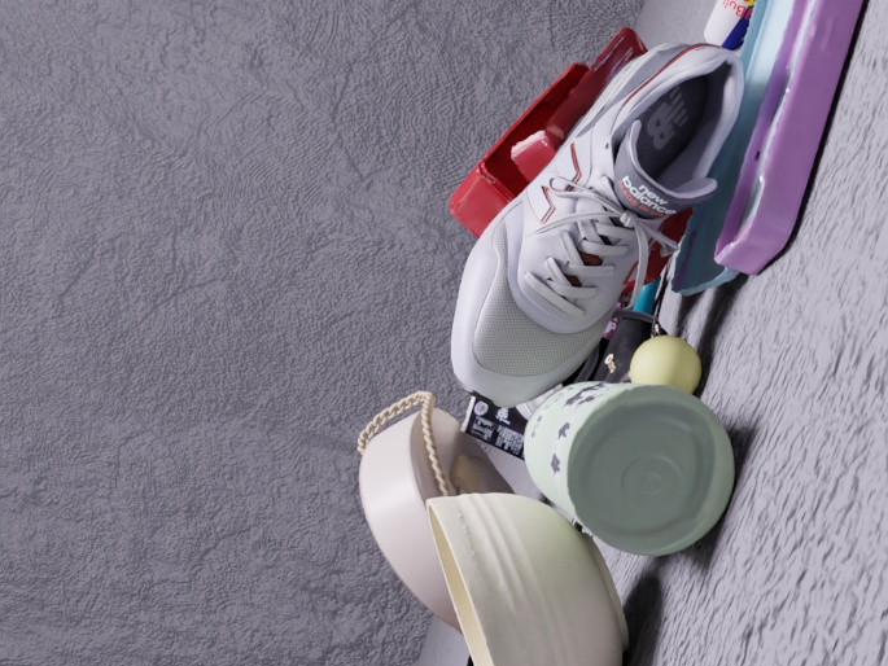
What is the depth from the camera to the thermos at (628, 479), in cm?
62.6
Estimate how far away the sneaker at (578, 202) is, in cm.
64.5
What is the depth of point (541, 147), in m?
0.744
